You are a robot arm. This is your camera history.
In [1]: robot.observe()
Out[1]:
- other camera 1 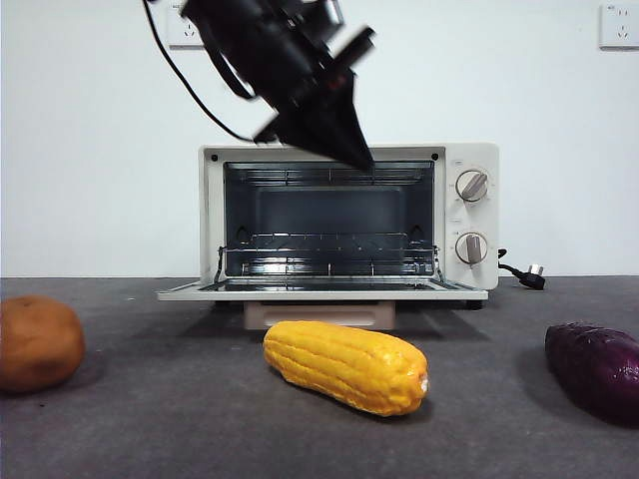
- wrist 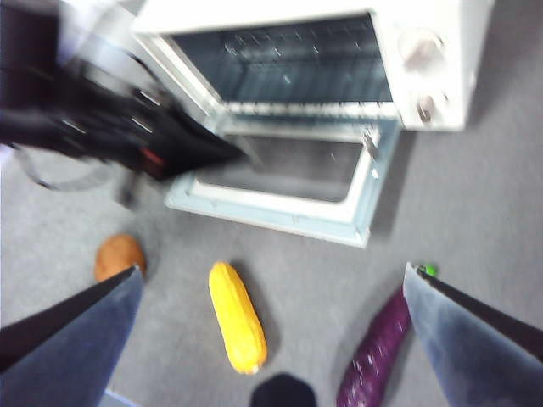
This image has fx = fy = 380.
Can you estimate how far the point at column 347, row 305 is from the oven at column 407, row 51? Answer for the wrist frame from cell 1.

10.3 in

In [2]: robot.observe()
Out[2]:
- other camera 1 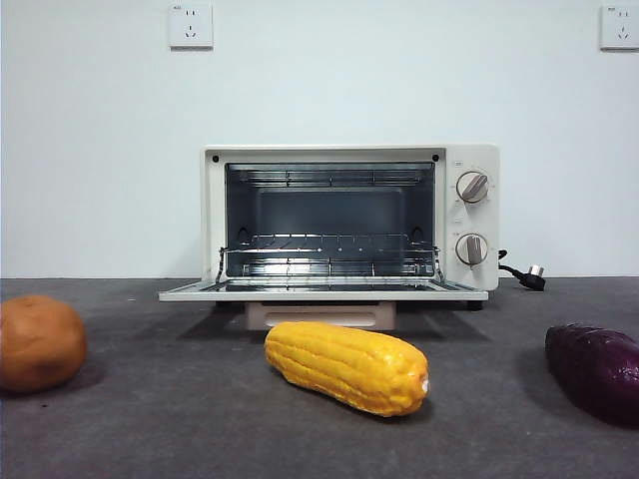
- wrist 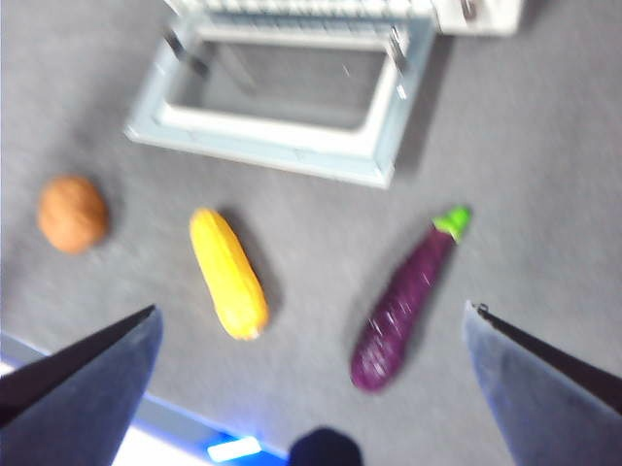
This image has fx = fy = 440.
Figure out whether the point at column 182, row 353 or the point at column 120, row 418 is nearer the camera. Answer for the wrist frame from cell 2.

The point at column 120, row 418

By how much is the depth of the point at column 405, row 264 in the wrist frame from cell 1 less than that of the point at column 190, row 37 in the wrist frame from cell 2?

3.2 in

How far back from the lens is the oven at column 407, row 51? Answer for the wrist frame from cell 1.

13.4 in

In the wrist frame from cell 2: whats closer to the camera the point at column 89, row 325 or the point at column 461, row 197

The point at column 461, row 197

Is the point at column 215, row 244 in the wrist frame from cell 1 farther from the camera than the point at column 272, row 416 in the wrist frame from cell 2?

Yes

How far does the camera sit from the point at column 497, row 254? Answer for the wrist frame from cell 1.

14.9 in

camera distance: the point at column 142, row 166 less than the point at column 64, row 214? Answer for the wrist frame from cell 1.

Yes

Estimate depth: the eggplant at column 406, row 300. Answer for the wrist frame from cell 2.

13.7 in

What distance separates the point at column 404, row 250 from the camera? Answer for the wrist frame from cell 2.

15.3 in

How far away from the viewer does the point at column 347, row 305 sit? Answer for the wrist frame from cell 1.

16.5 in

